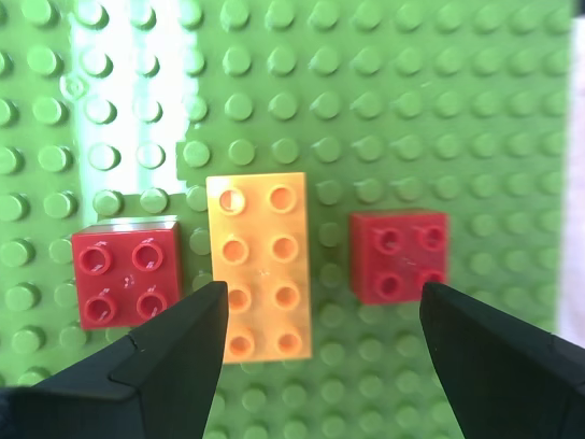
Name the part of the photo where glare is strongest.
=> The glare is strongest in the upper left, where a bright reflection washes out part of the green surface.
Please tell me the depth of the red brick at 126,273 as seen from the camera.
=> 14.4 cm
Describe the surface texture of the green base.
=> It is covered in a regular grid of raised round studs.
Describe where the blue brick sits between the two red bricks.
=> The brick between the two red ones is orange, not blue.
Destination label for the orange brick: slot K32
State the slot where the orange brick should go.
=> The orange brick should go in slot K32.
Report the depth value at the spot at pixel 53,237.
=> 15.6 cm
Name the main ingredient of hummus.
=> Chickpeas
